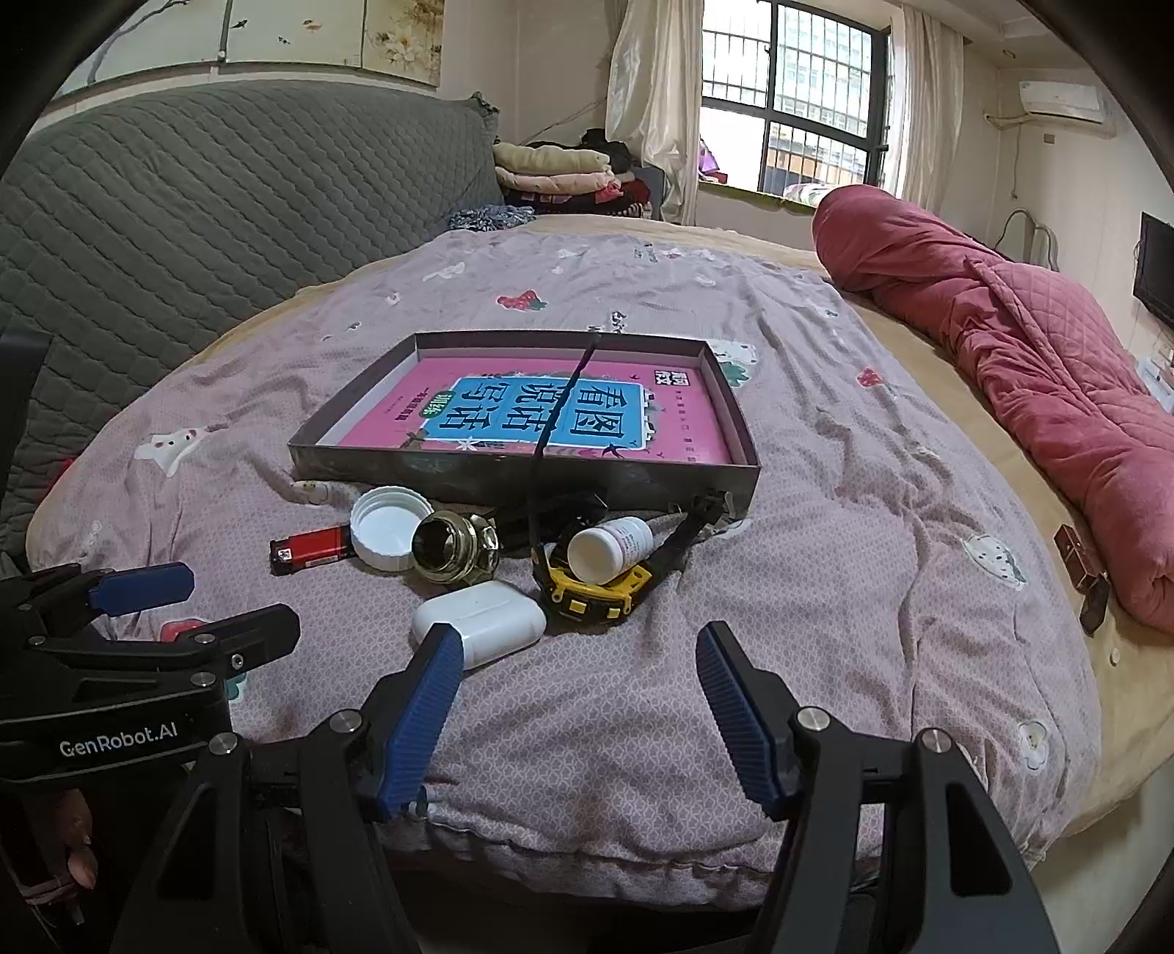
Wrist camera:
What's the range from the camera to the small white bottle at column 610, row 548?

20.6 centimeters

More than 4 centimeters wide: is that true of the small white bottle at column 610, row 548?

No

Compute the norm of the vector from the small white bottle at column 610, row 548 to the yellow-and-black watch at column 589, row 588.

2.1 centimeters

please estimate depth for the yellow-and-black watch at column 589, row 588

20.6 centimeters

